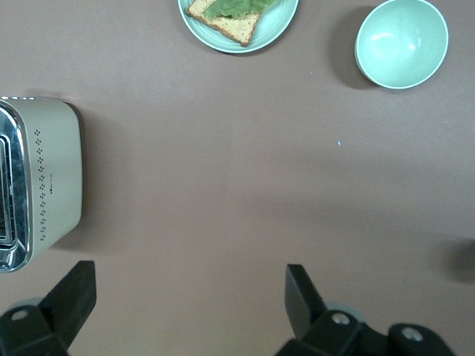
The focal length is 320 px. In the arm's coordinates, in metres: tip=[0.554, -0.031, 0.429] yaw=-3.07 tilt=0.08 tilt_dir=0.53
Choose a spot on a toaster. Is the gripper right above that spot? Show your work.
Toaster: pixel (18, 143)
Spot straight below the gripper: (222, 164)
Gap right in the picture ≈ -0.266 m
Gap up in the picture ≈ 0.055 m
Picture right, in the arm's axes = (cos(yaw), sin(yaw)) = (cos(-3.07), sin(-3.07)) = (-0.997, -0.072)
Picture up, in the arm's axes = (-sin(yaw), cos(yaw)) = (0.072, -0.997)
Move = gap right * picture right + gap up * picture up = -0.266 * (-0.997, -0.072) + 0.055 * (0.072, -0.997) = (0.269, -0.036) m
New position = tip + move = (0.554, -0.031) + (0.269, -0.036) = (0.823, -0.067) m
Distance to move = sqrt(0.269^2 + (-0.036)^2) = 0.271 m
Lined up (within 0.02 m)? 0.271 >= 0.02, so no
